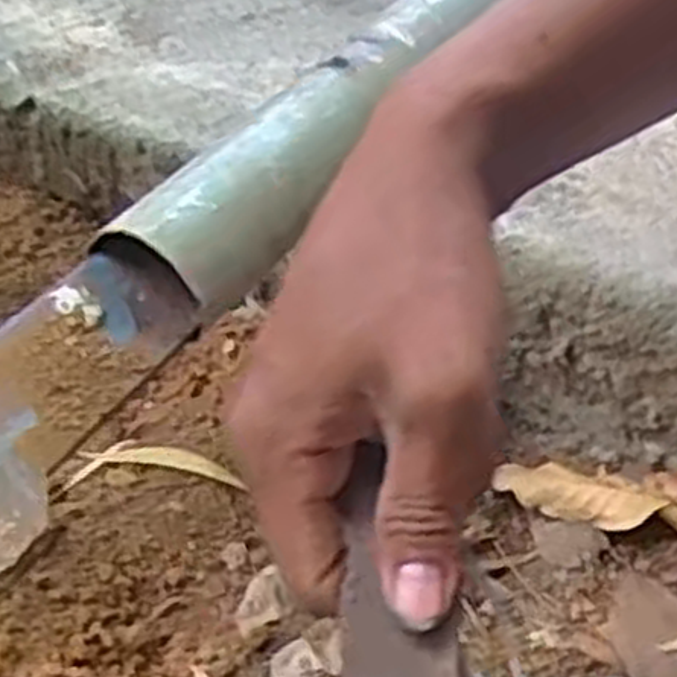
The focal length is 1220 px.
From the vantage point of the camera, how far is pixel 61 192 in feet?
2.24

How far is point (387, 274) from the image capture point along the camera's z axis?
323 mm

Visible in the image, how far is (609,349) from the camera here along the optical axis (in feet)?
1.84

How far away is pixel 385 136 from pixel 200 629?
291 millimetres

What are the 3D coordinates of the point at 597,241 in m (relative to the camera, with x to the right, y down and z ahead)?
(0.118, -0.044, 0.557)

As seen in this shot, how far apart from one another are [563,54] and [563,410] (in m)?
0.28

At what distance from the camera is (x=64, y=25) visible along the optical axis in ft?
2.33

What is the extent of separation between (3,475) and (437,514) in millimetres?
158

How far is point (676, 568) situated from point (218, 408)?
0.24 meters

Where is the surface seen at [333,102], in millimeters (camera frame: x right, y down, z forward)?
(-2, -103, 539)

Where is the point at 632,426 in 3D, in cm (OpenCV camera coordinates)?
(14.1, 4.3, 58.3)

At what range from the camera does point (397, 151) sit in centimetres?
33.4

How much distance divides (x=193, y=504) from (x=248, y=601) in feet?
0.19

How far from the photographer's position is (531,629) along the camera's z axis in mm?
535

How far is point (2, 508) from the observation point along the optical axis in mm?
395

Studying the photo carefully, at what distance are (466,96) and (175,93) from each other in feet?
1.14

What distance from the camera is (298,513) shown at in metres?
0.33

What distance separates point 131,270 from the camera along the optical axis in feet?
1.54
